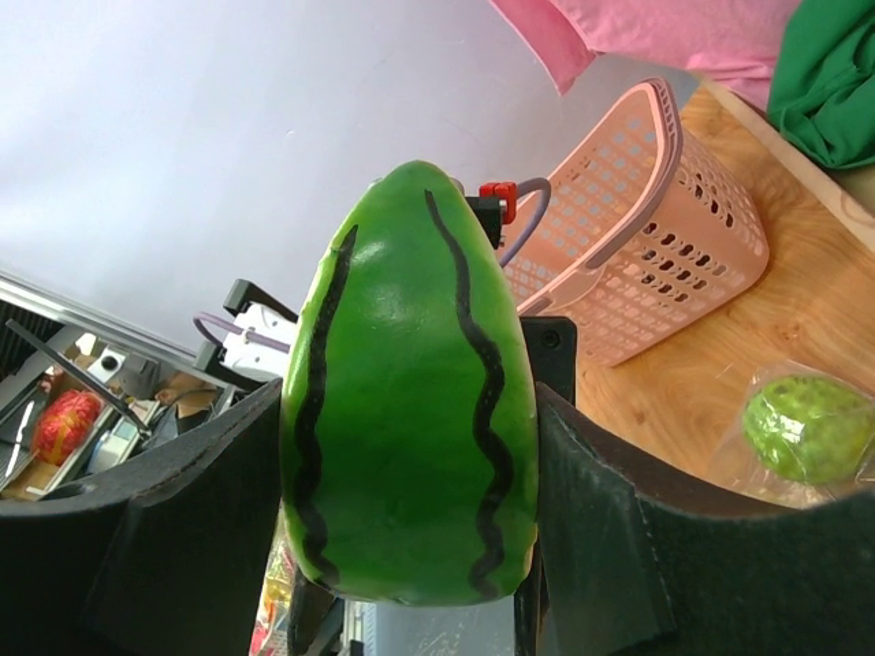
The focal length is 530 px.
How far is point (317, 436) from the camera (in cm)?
12.4
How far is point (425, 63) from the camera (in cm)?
75.7
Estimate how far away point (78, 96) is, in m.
0.730
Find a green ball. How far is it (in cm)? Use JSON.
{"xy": [810, 424], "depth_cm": 34.5}
